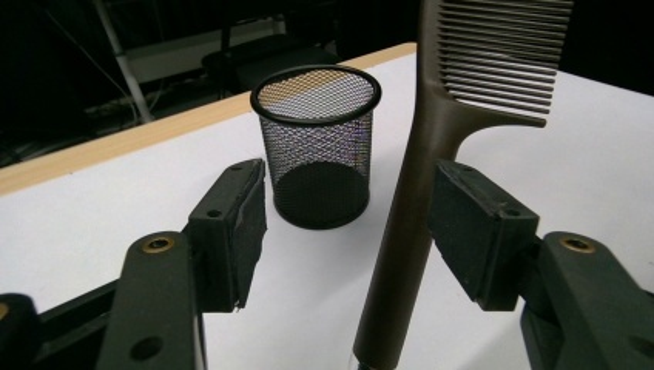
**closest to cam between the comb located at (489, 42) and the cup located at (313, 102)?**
The comb.

